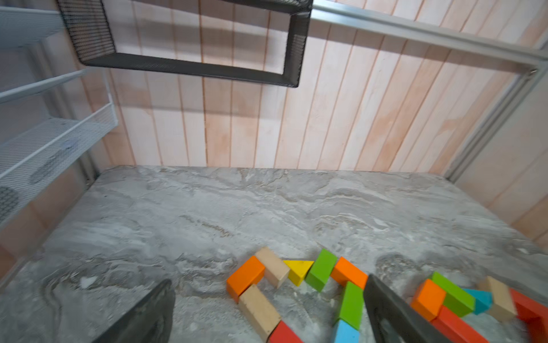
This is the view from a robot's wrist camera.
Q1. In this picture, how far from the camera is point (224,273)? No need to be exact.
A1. Its depth is about 32 cm.

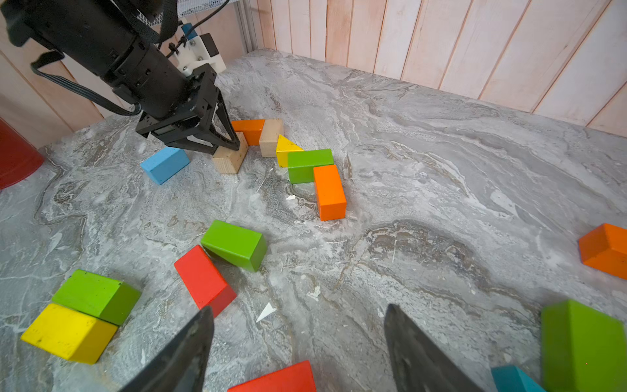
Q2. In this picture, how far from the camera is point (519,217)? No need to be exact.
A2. Its depth is about 24 cm.

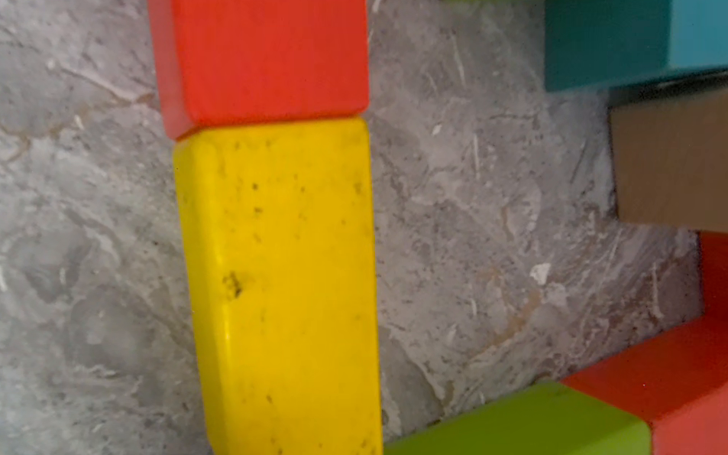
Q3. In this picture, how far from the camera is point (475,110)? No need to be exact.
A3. Its depth is about 13 cm.

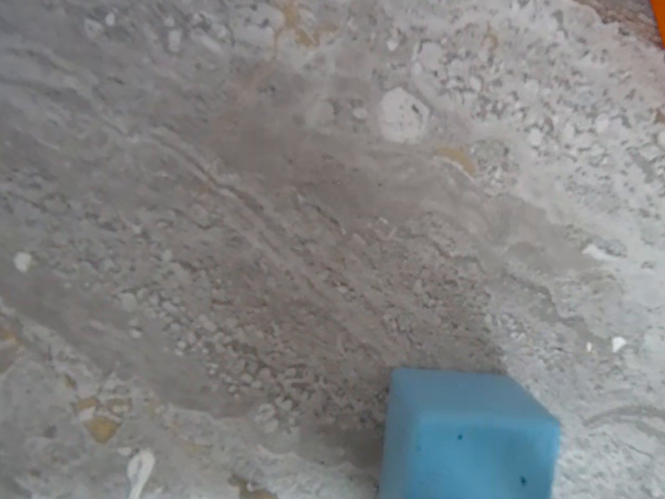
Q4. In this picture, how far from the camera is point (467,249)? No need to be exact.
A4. Its depth is about 11 cm.

